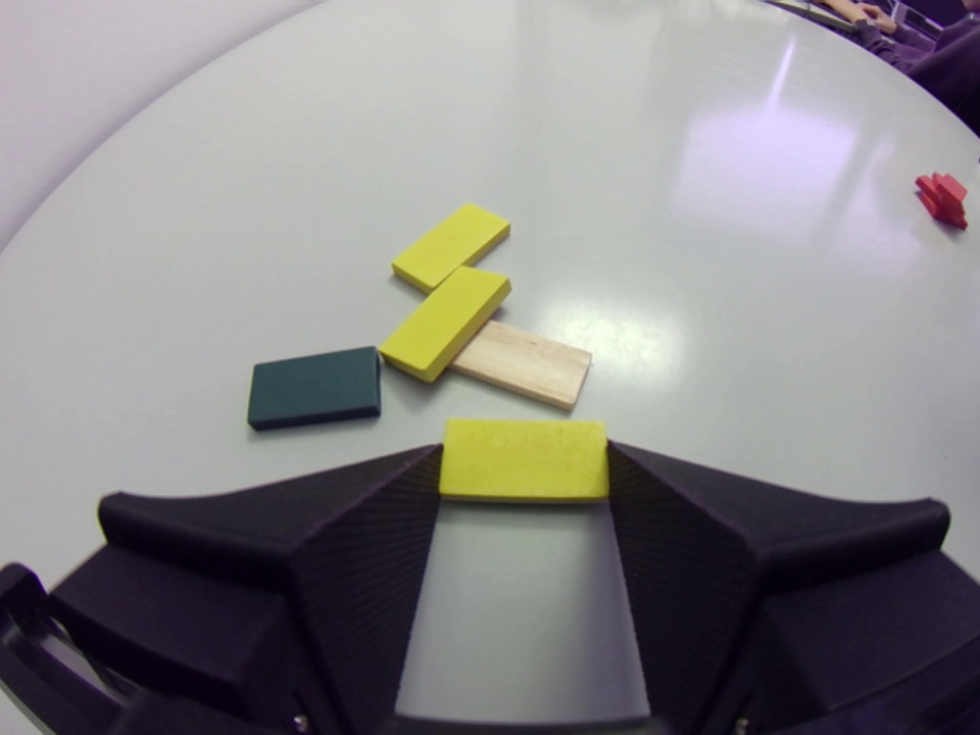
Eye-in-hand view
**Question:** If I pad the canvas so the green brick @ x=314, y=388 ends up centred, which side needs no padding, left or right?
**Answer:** Right

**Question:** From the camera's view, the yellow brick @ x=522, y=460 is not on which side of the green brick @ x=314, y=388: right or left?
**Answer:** Left

